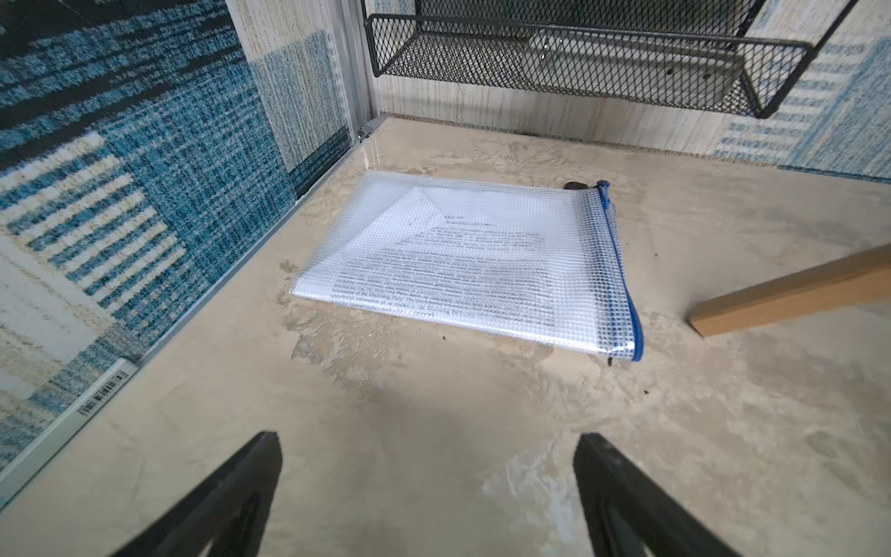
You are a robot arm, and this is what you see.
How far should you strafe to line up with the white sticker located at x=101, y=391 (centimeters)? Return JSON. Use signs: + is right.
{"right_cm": -20.9}
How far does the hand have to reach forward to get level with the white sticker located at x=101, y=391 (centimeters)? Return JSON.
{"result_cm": 8.1}
